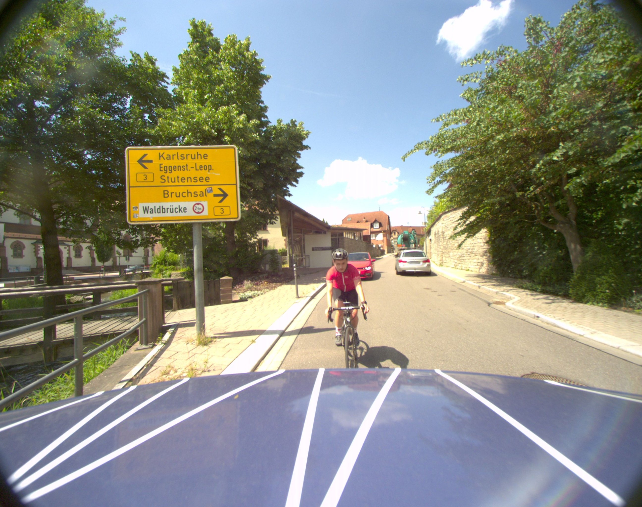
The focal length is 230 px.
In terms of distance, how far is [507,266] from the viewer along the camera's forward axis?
9712 mm

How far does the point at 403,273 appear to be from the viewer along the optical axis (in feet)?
38.8

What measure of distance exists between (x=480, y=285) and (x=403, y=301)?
4.23m

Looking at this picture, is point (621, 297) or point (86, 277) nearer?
point (621, 297)

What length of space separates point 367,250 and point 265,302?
90.4 feet

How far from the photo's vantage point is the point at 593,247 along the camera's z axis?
5.47 meters

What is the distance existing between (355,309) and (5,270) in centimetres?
5880

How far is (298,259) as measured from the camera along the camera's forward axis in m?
19.7

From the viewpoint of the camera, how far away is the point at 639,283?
572 centimetres

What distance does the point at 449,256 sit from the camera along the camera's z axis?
1572 cm

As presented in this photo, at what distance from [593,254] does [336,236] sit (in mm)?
18810

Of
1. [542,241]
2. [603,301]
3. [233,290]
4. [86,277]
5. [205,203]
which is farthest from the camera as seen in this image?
[86,277]

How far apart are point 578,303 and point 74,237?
67.9 ft

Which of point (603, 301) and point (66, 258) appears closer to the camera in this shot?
point (603, 301)

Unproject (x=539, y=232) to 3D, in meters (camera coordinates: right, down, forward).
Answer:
(7.39, -0.80, 7.68)

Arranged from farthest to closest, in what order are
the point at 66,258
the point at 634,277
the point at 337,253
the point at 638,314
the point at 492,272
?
the point at 66,258 > the point at 337,253 > the point at 492,272 > the point at 634,277 > the point at 638,314

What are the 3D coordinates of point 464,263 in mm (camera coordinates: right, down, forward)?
(8578, 470, 13592)

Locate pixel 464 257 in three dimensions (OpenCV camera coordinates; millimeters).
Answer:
(8599, 74, 13644)

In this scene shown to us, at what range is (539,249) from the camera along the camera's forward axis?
7.59 metres

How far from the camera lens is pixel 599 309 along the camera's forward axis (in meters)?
5.17

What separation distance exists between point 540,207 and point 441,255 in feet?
32.2

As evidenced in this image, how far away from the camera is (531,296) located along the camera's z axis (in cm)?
696

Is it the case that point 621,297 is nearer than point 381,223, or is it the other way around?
point 621,297
